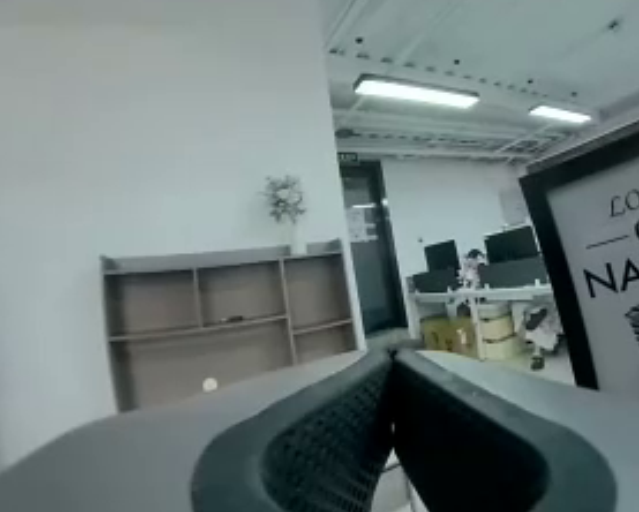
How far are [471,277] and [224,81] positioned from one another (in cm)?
325.6

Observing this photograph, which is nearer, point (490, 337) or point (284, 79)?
point (284, 79)

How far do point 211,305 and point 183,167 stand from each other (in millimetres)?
572

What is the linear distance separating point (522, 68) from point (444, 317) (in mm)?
3400

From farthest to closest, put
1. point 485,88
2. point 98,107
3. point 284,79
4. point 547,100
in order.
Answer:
point 547,100 > point 485,88 > point 284,79 > point 98,107

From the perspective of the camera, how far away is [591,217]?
18.6 cm

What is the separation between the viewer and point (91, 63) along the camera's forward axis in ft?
4.266

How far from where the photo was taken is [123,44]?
4.424 feet

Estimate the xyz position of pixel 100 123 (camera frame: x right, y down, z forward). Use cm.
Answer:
(-93.1, -50.5, 131.0)

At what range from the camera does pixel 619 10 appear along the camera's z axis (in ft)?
6.006

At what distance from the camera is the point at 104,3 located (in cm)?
132.0

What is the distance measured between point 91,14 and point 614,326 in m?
2.052

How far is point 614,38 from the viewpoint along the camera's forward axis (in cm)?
223.9

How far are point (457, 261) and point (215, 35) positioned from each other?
344.8cm

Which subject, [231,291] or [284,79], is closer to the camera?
[231,291]

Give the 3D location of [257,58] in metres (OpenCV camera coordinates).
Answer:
(-0.341, -0.956, 1.562)

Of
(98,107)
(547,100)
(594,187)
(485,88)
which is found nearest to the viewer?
(594,187)

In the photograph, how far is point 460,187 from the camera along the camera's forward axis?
528.8cm

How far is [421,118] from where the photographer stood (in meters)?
3.746

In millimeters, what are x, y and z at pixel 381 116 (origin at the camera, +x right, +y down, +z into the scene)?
(653, -1519, 3546)

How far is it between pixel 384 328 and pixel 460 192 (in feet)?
8.174

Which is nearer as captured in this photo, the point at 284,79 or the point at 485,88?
the point at 284,79

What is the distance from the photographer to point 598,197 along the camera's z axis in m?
0.180
